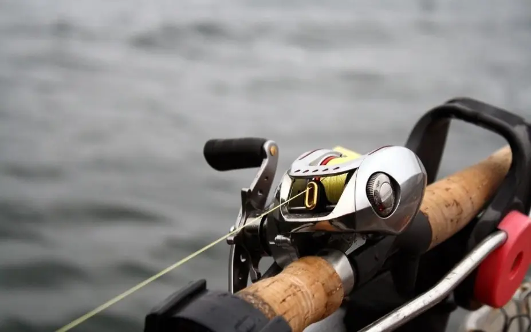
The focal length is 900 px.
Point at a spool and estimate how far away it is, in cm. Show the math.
Position in the image: (337, 180)
Endpoints: (329, 201), (344, 147)
Span in pixels = √((344 − 329)² + (201 − 147)²) = 56 px
Real span ≈ 2.5 cm
Depth = focal length × real span ÷ span in pixels = 900 × 2.5 ÷ 56 = 40.2 cm
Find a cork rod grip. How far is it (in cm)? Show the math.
Position in the image: (463, 195)
Endpoints: (429, 245), (510, 150)
Span in pixels = √((510 − 429)² + (245 − 150)²) = 125 px
Real span ≈ 6.6 cm
Depth = focal length × real span ÷ span in pixels = 900 × 6.6 ÷ 125 = 47.5 cm
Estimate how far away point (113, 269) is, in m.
0.64
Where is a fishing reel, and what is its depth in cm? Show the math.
Position in the image: (315, 201)
Endpoints: (238, 215), (425, 184)
Span in pixels = √((425 − 238)² + (215 − 184)²) = 190 px
Real span ≈ 8.4 cm
Depth = focal length × real span ÷ span in pixels = 900 × 8.4 ÷ 190 = 39.8 cm
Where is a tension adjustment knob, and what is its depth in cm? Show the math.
Position in the image: (381, 194)
Endpoints: (376, 173), (385, 216)
Span in pixels = √((385 − 376)² + (216 − 173)²) = 44 px
Real span ≈ 1.9 cm
Depth = focal length × real span ÷ span in pixels = 900 × 1.9 ÷ 44 = 38.9 cm
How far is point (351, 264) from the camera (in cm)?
39.5
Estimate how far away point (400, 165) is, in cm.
38.8
